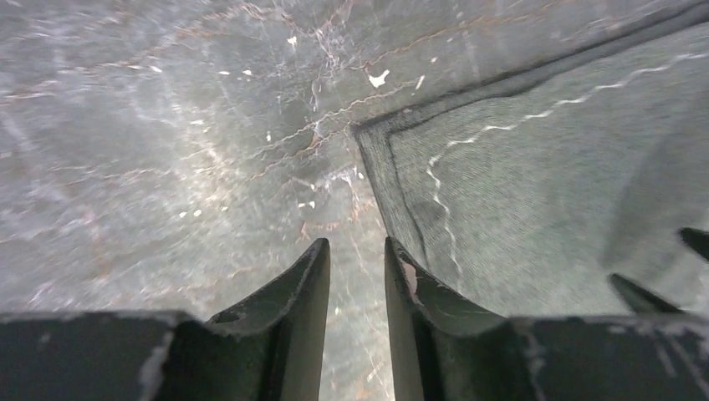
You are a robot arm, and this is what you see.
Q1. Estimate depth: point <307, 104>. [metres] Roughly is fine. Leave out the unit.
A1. 0.18

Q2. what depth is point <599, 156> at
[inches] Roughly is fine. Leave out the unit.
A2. 9

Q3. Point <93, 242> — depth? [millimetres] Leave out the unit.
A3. 185

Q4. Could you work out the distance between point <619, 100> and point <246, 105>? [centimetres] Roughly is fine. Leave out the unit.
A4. 22

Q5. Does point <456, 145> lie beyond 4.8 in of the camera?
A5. yes

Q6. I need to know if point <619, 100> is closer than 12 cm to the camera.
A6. no

